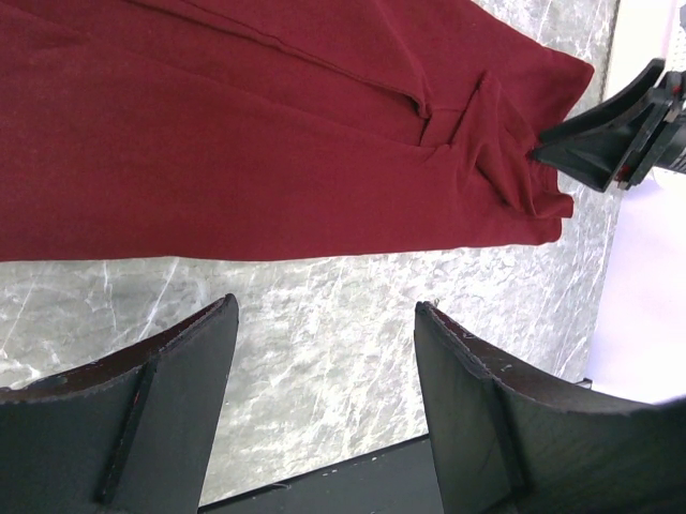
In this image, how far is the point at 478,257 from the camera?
1.598 ft

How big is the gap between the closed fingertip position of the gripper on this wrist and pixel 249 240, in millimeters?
159

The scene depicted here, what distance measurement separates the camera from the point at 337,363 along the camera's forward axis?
375 millimetres

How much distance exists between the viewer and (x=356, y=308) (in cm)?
37.8

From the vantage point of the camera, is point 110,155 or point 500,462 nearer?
point 500,462

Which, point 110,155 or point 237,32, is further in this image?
point 237,32

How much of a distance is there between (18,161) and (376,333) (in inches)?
11.80

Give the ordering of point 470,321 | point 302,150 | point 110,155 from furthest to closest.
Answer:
point 470,321 > point 302,150 > point 110,155

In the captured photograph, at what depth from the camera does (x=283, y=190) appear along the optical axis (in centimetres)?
30.5

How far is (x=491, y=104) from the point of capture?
434 millimetres

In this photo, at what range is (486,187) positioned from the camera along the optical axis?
45.4cm

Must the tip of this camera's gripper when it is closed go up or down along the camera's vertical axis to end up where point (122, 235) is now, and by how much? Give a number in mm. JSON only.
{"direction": "up", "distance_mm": 32}

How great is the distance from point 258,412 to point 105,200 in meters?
0.20

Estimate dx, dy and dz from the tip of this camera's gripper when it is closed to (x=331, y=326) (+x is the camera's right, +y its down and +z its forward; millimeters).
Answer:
(-3, 40, 215)

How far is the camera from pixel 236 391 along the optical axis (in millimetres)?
315

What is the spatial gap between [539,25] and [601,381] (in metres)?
0.65

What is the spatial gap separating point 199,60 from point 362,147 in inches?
5.53

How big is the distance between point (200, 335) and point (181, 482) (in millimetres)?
35

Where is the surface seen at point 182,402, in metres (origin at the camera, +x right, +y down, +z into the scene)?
(-0.038, 0.034, 0.100)

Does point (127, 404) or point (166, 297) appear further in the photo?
point (166, 297)

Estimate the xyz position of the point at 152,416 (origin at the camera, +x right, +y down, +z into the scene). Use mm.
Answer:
(-38, 32, 84)

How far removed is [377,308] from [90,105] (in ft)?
0.90

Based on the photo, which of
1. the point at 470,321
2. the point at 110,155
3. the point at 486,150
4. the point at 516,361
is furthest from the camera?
the point at 470,321

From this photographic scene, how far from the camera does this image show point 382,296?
1.300ft

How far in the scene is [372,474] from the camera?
43.1 cm

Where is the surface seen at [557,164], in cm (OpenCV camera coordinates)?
(22.4, -9.9, 43.1)

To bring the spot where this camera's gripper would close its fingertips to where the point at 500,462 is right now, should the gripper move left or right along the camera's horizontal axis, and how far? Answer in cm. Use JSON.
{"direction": "right", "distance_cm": 3.2}
